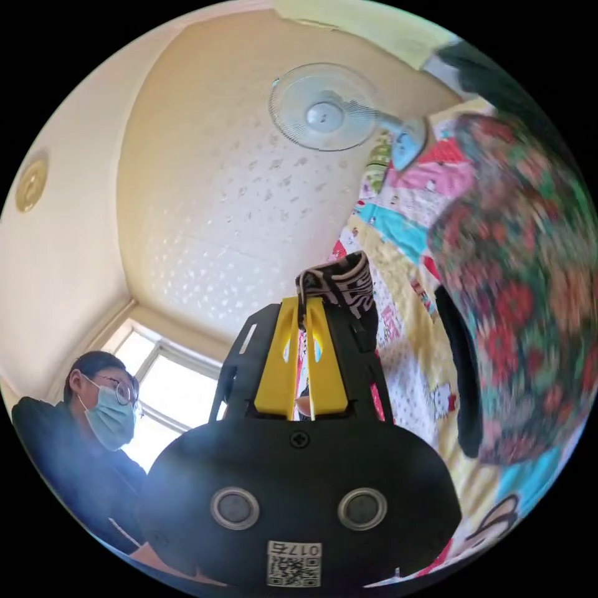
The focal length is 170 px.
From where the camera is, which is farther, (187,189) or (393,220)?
(187,189)

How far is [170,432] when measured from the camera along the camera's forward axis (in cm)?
124.6

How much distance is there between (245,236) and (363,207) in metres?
0.86

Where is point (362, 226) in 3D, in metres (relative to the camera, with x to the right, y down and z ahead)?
(0.340, -0.417, 0.832)

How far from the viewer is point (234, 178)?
0.96 m

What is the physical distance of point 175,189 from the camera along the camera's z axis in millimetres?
996

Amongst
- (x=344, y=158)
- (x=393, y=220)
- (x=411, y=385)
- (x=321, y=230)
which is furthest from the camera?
(x=321, y=230)

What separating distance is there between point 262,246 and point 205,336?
1.52 meters

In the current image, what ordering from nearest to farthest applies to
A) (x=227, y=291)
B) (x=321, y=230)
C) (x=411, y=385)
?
(x=411, y=385) < (x=321, y=230) < (x=227, y=291)

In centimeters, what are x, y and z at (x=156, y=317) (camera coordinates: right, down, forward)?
(-198.4, 17.4, 194.9)

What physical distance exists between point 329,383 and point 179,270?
191.3 centimetres

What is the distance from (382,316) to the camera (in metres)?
0.46

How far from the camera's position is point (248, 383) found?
6.6cm

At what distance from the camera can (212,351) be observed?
199.9 centimetres

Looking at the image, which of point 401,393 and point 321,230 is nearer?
point 401,393

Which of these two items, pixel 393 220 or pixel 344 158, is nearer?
pixel 393 220

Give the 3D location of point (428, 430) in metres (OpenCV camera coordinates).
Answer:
(0.219, 0.210, 0.193)

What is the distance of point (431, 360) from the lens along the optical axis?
25.5 centimetres

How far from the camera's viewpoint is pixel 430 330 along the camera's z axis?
0.28 m

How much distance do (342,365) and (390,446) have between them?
0.04 metres

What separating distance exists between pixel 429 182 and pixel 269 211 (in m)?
1.00

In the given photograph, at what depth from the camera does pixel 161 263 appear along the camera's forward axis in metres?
1.46

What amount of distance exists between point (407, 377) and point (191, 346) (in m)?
2.31
